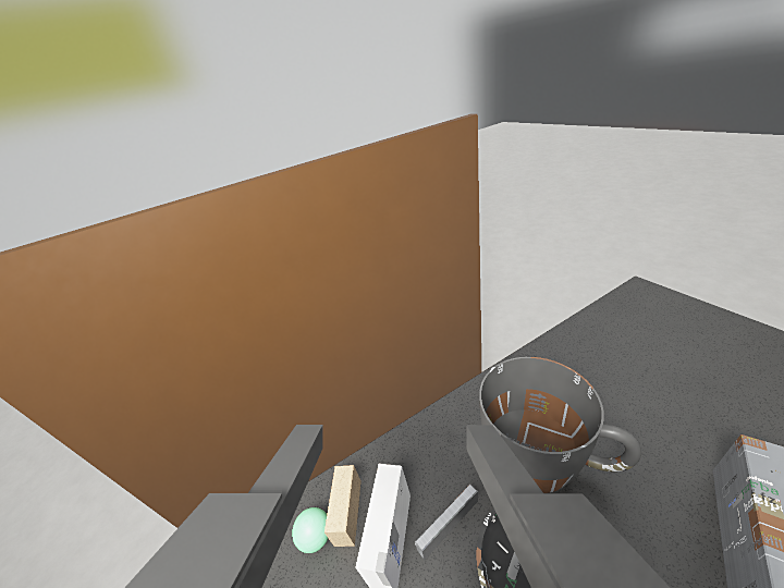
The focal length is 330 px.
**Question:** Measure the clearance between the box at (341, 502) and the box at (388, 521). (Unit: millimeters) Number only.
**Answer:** 21

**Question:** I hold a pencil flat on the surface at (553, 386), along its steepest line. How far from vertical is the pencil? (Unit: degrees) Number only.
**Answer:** 3

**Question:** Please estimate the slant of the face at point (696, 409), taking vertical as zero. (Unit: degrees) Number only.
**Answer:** 90

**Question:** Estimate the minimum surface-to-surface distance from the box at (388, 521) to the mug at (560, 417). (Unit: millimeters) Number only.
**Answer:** 74

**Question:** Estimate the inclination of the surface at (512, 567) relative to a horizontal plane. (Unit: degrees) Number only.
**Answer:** 1

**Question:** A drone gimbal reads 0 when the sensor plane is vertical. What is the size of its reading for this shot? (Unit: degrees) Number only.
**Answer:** 35

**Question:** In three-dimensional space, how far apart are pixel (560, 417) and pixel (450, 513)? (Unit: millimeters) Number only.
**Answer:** 136

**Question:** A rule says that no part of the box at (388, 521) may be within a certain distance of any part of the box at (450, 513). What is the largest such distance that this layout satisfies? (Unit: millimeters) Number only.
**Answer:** 11

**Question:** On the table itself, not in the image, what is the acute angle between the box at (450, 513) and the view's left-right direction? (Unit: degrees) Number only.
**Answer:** 38

